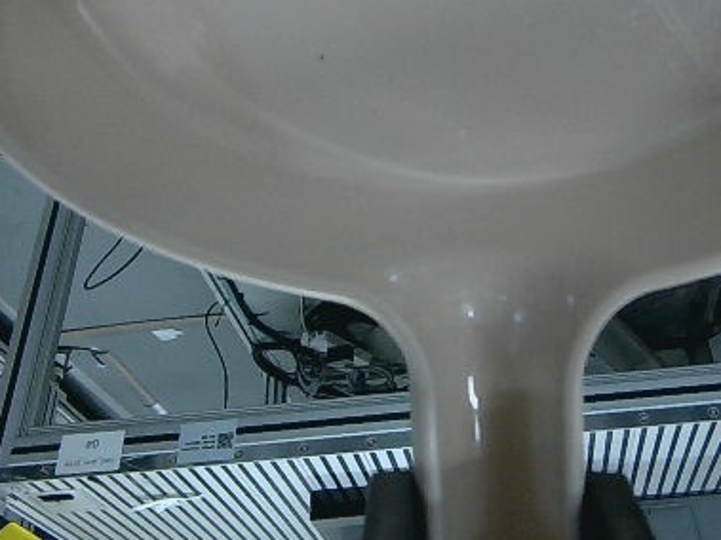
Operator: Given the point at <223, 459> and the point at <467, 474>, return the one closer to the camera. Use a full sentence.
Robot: In the comparison between the point at <223, 459> and the point at <467, 474>, the closer to the camera is the point at <467, 474>.
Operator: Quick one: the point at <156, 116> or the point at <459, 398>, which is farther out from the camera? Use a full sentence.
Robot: Seen from the camera, of the point at <459, 398> and the point at <156, 116> the further one is the point at <156, 116>.
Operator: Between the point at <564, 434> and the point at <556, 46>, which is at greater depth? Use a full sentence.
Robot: Of the point at <564, 434> and the point at <556, 46>, the more distant from the viewpoint is the point at <556, 46>.
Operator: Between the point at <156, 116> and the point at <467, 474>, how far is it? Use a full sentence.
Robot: Going straight from the point at <467, 474> to the point at <156, 116> covers 10.5 cm.
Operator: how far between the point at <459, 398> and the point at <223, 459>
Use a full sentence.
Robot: Measured in 3D, the distance from the point at <459, 398> to the point at <223, 459> is 81.0 cm.
